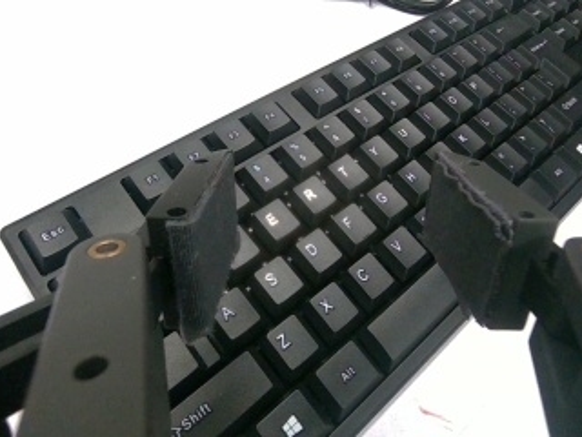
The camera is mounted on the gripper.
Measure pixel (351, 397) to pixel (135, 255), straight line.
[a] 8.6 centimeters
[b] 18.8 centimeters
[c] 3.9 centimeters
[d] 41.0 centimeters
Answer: a
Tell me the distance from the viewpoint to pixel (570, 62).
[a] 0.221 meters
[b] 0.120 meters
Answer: a
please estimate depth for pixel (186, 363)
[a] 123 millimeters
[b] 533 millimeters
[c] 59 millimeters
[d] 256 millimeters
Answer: a
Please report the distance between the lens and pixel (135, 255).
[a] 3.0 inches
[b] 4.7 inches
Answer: a
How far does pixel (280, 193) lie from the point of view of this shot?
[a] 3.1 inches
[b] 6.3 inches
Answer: b
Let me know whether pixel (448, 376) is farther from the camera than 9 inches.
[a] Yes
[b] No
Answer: b
